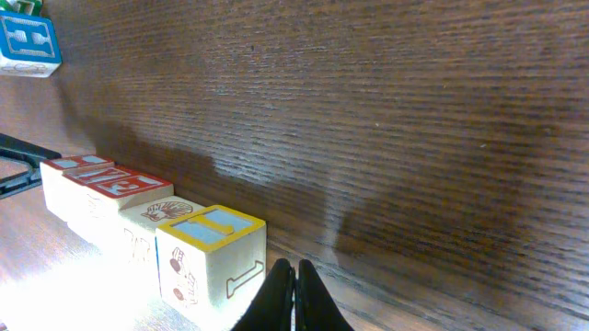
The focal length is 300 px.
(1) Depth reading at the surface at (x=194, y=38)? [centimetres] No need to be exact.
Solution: 12 cm
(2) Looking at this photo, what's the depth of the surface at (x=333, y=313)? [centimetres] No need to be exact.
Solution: 6 cm
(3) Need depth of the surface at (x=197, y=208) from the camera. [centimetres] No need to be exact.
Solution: 13 cm
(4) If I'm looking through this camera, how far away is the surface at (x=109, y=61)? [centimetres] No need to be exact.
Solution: 16 cm
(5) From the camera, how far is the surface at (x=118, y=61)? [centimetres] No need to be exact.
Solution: 16 cm
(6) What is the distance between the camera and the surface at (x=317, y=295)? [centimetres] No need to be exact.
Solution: 7 cm
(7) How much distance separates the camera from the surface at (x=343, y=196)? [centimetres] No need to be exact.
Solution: 9 cm
